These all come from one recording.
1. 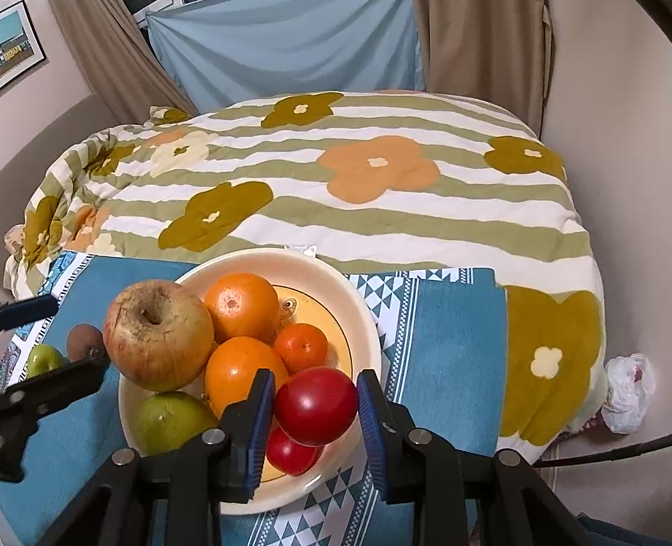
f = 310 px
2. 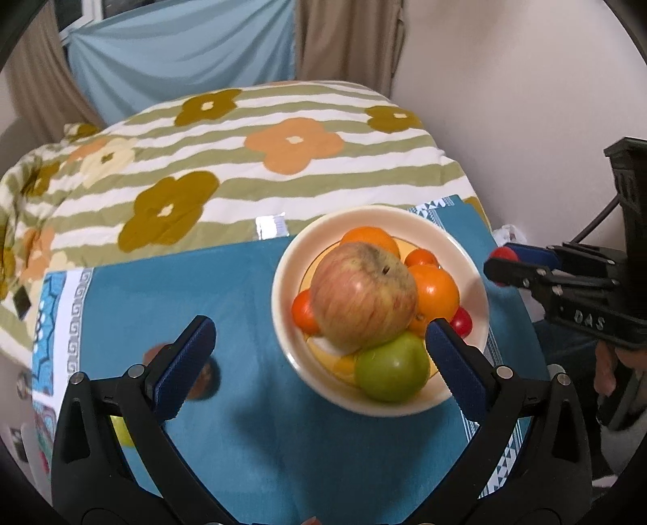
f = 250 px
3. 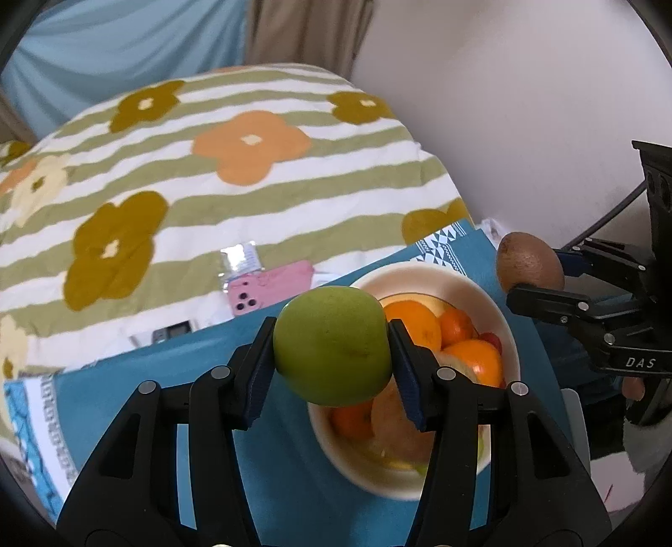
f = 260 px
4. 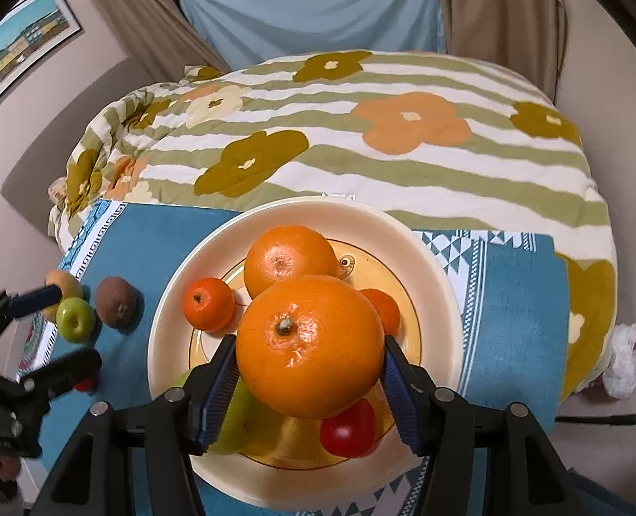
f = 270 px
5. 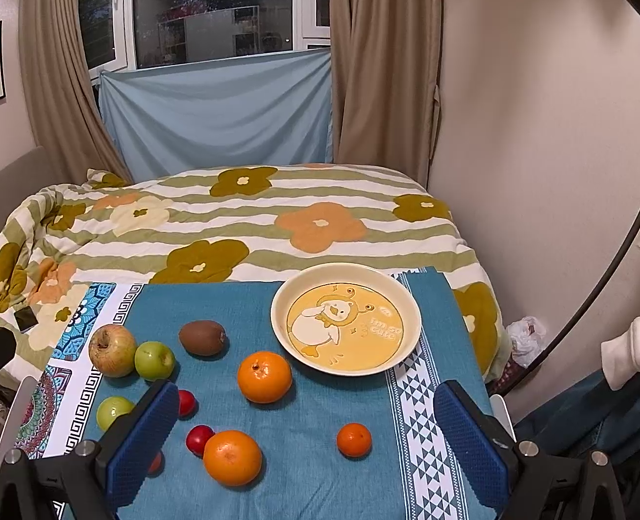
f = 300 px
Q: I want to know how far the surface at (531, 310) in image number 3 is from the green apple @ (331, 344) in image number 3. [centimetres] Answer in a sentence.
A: The direct distance between the surface at (531, 310) in image number 3 and the green apple @ (331, 344) in image number 3 works out to 11.2 centimeters.
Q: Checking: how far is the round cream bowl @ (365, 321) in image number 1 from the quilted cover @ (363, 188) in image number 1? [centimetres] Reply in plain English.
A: Straight-line distance, the round cream bowl @ (365, 321) in image number 1 to the quilted cover @ (363, 188) in image number 1: 49.6 centimeters.
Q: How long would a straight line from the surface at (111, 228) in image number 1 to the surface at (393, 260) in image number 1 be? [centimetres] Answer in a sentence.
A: The distance from the surface at (111, 228) in image number 1 to the surface at (393, 260) in image number 1 is 84.1 centimeters.
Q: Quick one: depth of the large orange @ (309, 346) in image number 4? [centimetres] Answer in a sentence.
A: The distance between the lens and the large orange @ (309, 346) in image number 4 is 8.5 centimeters.
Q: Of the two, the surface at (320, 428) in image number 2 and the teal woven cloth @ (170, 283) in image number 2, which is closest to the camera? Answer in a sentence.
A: Of the surface at (320, 428) in image number 2 and the teal woven cloth @ (170, 283) in image number 2, the shallower in depth is the surface at (320, 428) in image number 2.
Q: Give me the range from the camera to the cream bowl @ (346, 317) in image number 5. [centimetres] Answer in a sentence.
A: The picture puts the cream bowl @ (346, 317) in image number 5 at a depth of 41.9 centimeters.
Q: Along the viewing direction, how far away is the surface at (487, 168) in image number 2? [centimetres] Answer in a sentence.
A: The distance from the camera to the surface at (487, 168) in image number 2 is 70.7 centimeters.
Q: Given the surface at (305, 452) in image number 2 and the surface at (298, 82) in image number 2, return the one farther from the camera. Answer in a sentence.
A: Comparing the surface at (305, 452) in image number 2 with the surface at (298, 82) in image number 2, the object at greater depth is the surface at (298, 82) in image number 2.
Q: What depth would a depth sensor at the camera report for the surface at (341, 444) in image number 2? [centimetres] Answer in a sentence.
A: The picture puts the surface at (341, 444) in image number 2 at a depth of 15.5 centimeters.
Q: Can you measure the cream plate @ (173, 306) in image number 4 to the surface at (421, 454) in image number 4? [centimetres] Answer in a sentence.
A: Between the cream plate @ (173, 306) in image number 4 and the surface at (421, 454) in image number 4, the distance is 18.5 centimeters.
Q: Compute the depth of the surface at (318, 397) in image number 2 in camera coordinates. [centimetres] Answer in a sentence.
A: From where the picture was taken, the surface at (318, 397) in image number 2 is about 17.8 centimeters away.
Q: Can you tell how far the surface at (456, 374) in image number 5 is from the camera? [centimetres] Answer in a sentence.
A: The camera depth at the surface at (456, 374) in image number 5 is 34.5 centimeters.
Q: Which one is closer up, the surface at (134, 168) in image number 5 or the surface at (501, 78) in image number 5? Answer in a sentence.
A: Of the surface at (134, 168) in image number 5 and the surface at (501, 78) in image number 5, the shallower in depth is the surface at (501, 78) in image number 5.
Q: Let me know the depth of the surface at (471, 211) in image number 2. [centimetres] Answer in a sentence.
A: From where the picture was taken, the surface at (471, 211) in image number 2 is about 30.5 centimeters away.
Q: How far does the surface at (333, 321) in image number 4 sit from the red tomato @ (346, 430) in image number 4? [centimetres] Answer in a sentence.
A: A string stretched from the red tomato @ (346, 430) in image number 4 to the surface at (333, 321) in image number 4 would measure 6.8 centimeters.
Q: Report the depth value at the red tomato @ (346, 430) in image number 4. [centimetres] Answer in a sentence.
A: The red tomato @ (346, 430) in image number 4 appears at a camera distance of 11.3 centimeters.
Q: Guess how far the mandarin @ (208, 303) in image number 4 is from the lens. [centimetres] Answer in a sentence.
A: The range from the camera to the mandarin @ (208, 303) in image number 4 is 16.8 centimeters.
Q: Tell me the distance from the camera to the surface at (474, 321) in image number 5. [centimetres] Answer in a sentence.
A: The picture puts the surface at (474, 321) in image number 5 at a depth of 64.6 centimeters.
